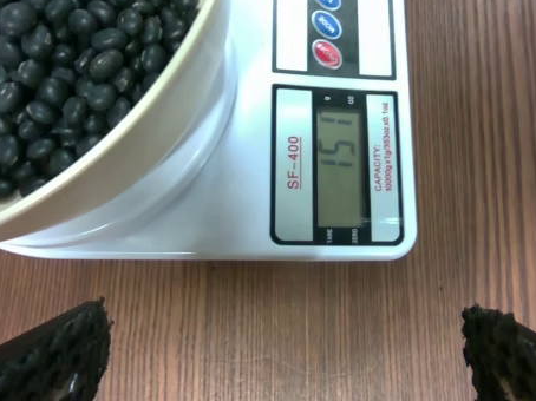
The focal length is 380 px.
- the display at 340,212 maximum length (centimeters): 5
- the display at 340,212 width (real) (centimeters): 2
